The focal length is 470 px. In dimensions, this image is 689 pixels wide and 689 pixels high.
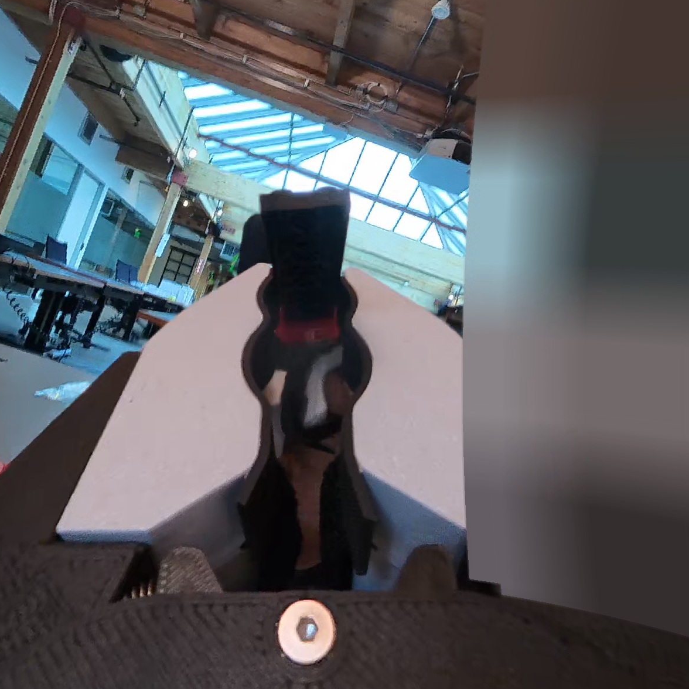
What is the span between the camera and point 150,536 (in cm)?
6.3

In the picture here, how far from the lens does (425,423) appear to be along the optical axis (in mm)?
81

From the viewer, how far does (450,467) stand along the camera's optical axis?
0.244 feet

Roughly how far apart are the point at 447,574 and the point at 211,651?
0.03m

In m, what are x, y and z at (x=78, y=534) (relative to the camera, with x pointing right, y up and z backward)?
(-0.036, -0.025, -0.063)

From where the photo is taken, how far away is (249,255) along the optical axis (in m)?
0.29

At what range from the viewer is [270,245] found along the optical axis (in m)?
0.11

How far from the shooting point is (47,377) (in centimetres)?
62.9

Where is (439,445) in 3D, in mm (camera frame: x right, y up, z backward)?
(14, -15, -78)

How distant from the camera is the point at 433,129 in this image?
14.143 ft

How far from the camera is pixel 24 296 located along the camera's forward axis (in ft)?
14.10

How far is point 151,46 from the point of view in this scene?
4038 mm

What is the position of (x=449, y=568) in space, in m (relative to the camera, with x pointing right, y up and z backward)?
(0.012, -0.027, -0.062)
